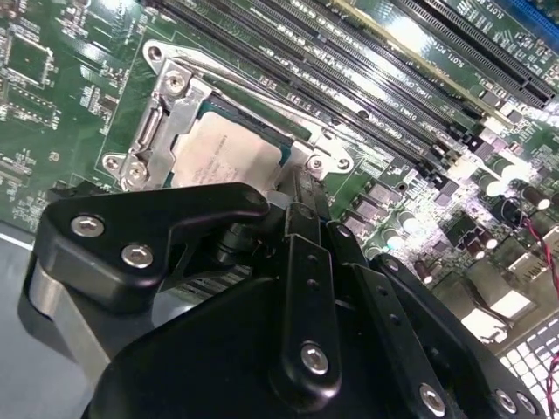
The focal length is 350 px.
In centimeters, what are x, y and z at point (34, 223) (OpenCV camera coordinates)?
(-13.1, 0.8, 18.4)

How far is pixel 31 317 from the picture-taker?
0.248 ft

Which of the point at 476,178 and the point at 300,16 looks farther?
the point at 476,178

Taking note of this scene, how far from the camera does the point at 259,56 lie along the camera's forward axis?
14.1cm

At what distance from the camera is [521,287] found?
17.2 centimetres

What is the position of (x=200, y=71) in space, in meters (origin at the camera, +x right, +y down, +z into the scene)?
(-0.032, -0.057, 0.143)

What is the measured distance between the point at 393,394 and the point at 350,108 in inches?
4.59

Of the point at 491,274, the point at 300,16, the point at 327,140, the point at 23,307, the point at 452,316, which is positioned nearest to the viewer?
the point at 23,307

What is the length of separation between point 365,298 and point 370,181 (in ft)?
0.297

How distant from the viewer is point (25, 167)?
0.168 m

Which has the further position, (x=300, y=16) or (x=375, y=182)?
(x=375, y=182)

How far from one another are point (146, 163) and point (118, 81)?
37mm

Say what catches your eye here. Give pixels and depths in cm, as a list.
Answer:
- cpu [225,156]: 15.5 cm

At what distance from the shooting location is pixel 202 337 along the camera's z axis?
65 millimetres

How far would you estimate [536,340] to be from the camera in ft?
0.539

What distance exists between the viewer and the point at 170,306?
0.200 m

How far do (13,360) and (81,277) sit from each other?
0.694 ft

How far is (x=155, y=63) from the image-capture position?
0.468ft
